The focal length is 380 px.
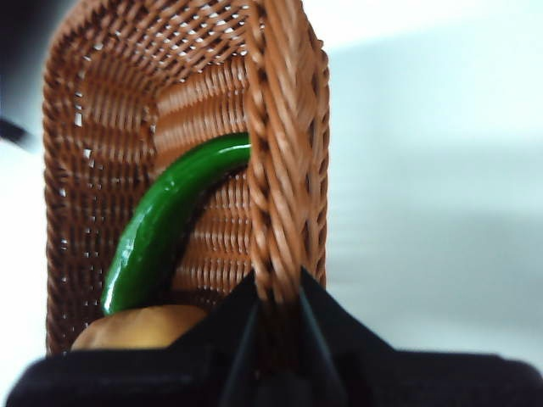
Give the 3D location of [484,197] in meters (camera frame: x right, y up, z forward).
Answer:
(0.130, 0.003, 0.243)

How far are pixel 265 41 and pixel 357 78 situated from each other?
0.216 metres

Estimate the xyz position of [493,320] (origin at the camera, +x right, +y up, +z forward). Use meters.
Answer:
(0.124, -0.069, 0.222)

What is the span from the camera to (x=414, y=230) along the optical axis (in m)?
0.256

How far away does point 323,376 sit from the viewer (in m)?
0.085

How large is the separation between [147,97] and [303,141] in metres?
0.168

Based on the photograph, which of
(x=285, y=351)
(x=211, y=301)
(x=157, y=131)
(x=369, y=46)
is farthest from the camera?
(x=369, y=46)

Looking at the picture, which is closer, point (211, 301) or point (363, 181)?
point (211, 301)

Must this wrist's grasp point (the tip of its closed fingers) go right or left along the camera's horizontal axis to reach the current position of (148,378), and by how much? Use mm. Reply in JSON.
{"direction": "left", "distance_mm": 19}

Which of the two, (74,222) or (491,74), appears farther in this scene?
(491,74)

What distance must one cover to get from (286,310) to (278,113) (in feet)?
0.188

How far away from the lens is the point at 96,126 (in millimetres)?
238

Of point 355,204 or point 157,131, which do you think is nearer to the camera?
point 157,131

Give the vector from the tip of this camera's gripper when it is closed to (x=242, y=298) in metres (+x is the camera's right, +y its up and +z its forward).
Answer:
(-0.011, 0.003, -0.018)

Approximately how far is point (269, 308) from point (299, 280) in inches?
0.50

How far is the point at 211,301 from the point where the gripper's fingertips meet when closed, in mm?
94

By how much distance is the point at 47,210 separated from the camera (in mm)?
220

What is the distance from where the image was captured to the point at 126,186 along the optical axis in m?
0.246

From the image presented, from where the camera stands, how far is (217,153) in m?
0.189

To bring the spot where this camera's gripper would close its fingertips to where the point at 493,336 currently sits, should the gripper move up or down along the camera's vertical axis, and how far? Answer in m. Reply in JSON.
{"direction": "down", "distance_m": 0.047}

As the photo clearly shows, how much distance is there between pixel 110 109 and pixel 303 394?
21.8 cm

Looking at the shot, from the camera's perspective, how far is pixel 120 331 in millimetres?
174

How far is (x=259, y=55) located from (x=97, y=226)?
17.0cm

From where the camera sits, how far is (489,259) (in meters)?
0.232

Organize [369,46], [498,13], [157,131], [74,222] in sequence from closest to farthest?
1. [74,222]
2. [157,131]
3. [498,13]
4. [369,46]

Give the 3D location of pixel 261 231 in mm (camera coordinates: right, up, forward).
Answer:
(-5, -8, 111)

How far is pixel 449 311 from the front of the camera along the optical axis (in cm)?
23.4
